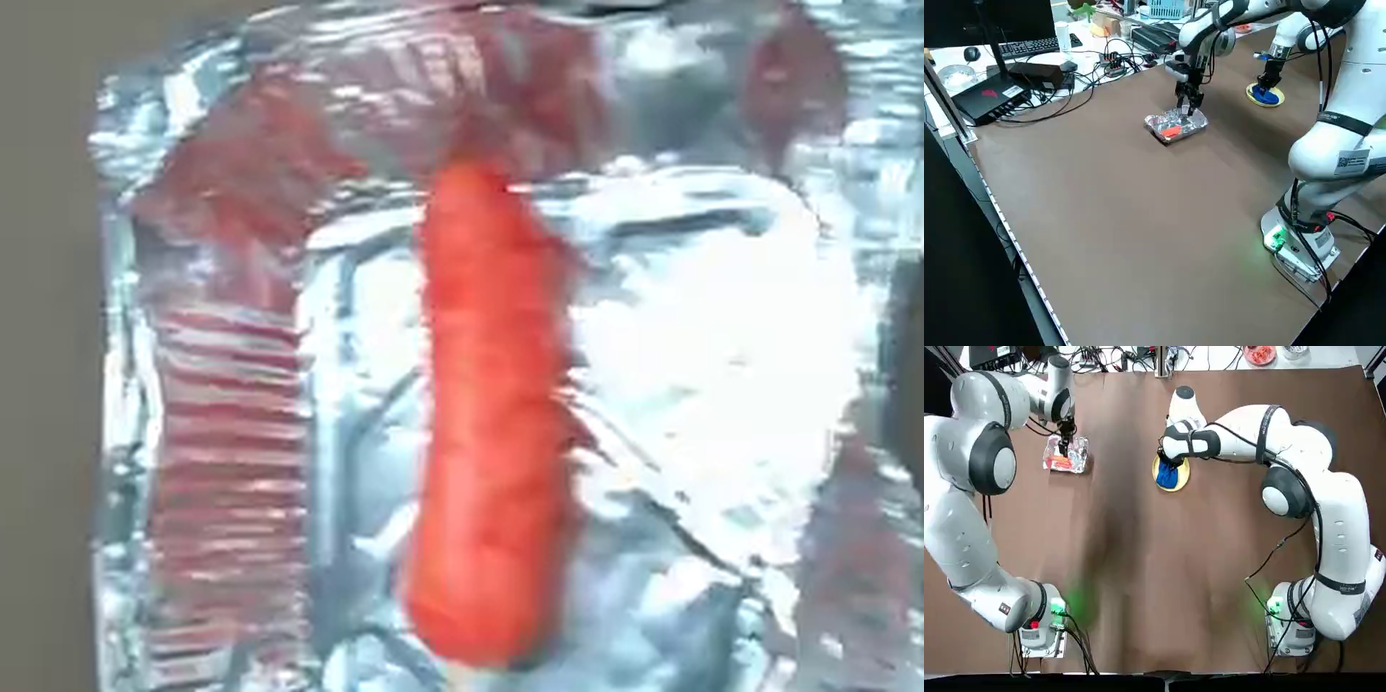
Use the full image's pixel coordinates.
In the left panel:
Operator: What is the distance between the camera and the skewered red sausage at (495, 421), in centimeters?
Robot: ~21.7 cm
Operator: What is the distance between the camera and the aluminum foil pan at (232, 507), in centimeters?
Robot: ~22.1 cm
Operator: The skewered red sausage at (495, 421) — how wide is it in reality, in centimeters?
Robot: ~2.8 cm
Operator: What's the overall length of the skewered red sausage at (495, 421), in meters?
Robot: ~0.100 m
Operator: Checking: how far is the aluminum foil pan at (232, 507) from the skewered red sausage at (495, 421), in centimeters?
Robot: ~5.6 cm
